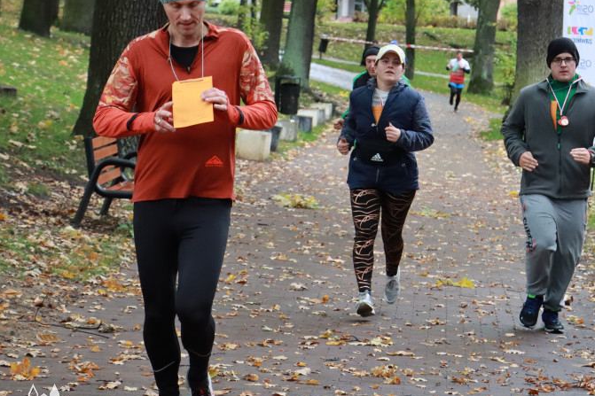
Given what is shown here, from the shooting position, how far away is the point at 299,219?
45.5 ft

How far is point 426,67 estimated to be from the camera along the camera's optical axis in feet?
180

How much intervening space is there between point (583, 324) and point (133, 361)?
3.98 m

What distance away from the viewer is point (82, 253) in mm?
9996

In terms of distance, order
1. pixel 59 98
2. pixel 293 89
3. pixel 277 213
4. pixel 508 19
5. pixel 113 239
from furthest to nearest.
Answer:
pixel 508 19
pixel 293 89
pixel 59 98
pixel 277 213
pixel 113 239

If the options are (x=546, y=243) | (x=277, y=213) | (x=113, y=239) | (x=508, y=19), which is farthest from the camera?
(x=508, y=19)

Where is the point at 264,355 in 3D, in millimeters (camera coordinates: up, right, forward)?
(-1039, -214, 7314)

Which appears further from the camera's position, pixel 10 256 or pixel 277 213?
pixel 277 213

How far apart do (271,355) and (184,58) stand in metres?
2.74

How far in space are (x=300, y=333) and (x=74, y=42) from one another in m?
23.8

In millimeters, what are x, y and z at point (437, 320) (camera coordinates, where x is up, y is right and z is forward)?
(-987, 1130, 8871)

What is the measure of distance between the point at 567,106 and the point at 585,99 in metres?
0.15

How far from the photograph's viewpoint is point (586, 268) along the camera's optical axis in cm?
1180

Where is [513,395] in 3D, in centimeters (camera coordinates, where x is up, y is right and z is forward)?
(-120, 132, 669)

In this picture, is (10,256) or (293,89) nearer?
(10,256)

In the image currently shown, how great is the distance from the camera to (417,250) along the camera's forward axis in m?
12.4

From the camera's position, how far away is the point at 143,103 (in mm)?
5313

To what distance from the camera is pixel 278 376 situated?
679 centimetres

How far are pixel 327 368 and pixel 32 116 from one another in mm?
9995

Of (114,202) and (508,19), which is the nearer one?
(114,202)

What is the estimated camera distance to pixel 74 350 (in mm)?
7030

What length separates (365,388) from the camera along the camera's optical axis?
666cm

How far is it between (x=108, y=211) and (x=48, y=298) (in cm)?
359
